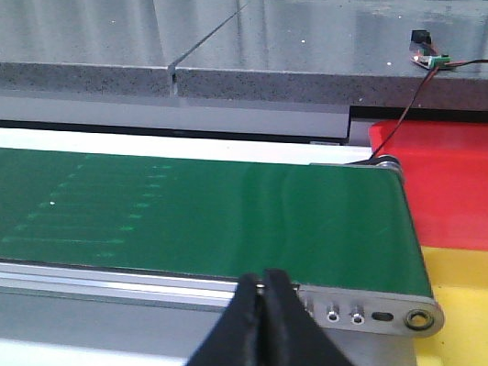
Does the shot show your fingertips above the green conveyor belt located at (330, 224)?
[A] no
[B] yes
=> A
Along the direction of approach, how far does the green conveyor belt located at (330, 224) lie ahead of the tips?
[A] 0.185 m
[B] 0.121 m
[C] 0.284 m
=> A
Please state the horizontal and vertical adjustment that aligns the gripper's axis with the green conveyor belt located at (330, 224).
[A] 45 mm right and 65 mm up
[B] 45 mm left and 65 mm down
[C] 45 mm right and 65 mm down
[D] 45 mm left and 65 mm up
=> C
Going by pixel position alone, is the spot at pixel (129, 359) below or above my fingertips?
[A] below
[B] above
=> A
